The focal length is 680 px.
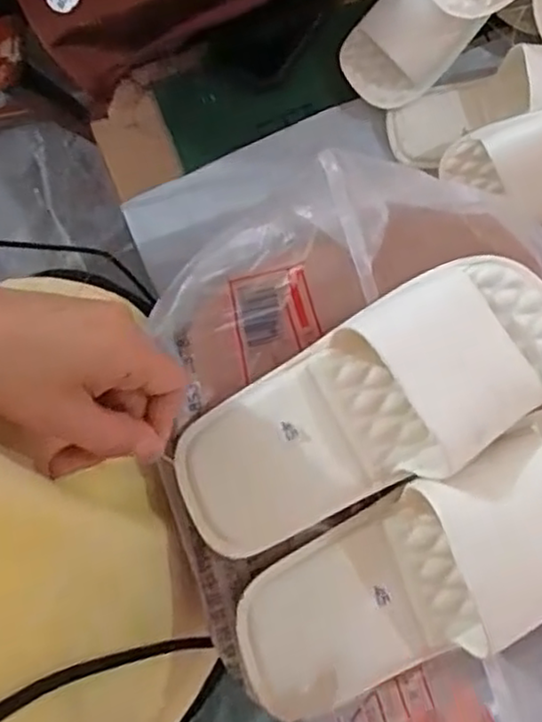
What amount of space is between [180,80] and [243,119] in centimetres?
7.4

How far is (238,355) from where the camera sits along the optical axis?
16.29 inches

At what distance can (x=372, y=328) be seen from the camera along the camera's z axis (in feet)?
1.19

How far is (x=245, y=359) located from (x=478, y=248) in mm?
153

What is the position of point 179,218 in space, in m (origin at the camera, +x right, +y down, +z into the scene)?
(-0.085, -0.141, 0.650)

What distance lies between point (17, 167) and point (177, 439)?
1.17 meters

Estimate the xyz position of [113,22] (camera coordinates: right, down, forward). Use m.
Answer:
(-0.135, -0.290, 0.551)

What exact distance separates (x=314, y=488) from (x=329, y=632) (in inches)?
2.87

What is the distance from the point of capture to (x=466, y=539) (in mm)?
358

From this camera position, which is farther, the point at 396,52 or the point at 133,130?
the point at 133,130

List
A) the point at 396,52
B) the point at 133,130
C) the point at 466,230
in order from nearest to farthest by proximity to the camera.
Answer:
the point at 466,230, the point at 396,52, the point at 133,130

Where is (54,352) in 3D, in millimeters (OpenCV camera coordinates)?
(-92, -8, 318)

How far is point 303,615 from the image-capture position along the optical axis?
1.301ft

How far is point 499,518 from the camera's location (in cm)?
35.9

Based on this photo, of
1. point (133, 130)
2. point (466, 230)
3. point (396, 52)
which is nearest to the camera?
point (466, 230)

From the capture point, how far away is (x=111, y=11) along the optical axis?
545 mm

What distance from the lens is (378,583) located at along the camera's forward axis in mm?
396

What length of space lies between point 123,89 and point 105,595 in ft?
1.53

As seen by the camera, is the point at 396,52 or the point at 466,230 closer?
the point at 466,230

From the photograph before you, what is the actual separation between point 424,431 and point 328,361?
0.216 ft

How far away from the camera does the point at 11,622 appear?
0.31m

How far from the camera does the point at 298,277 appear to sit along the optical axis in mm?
400
